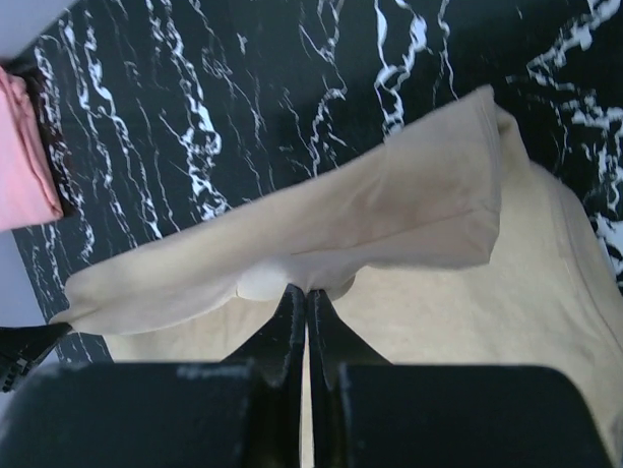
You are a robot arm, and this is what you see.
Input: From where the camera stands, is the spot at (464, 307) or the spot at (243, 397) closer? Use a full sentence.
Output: When the spot at (464, 307) and the spot at (243, 397) are compared by distance to the camera, the closer is the spot at (243, 397).
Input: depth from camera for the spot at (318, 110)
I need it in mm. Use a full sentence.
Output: The camera is separated from the spot at (318, 110) by 334 millimeters.
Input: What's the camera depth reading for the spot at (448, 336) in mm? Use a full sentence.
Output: The spot at (448, 336) has a depth from the camera of 321 millimeters.
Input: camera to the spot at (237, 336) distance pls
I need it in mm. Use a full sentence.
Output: The spot at (237, 336) is at a depth of 452 millimeters.
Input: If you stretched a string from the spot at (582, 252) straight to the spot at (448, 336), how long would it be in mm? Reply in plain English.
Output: Straight-line distance, the spot at (582, 252) to the spot at (448, 336): 115 millimeters.
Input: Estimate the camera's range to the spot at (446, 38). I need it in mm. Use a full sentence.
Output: From the lens, the spot at (446, 38) is about 272 millimeters away.
